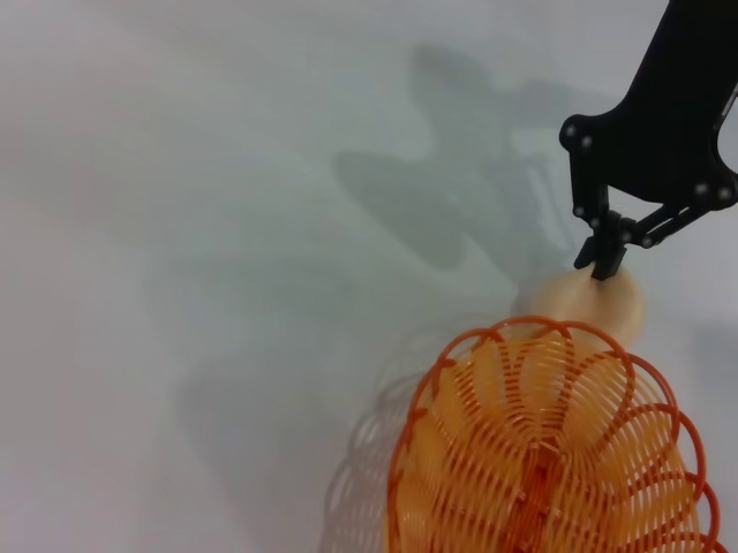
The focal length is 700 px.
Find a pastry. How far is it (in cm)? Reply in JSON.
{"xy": [594, 305], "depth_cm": 38.0}
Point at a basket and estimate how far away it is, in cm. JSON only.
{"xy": [543, 444], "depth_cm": 32.1}
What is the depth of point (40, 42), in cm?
42.7
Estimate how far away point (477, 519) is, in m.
0.289
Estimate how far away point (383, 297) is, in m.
0.375
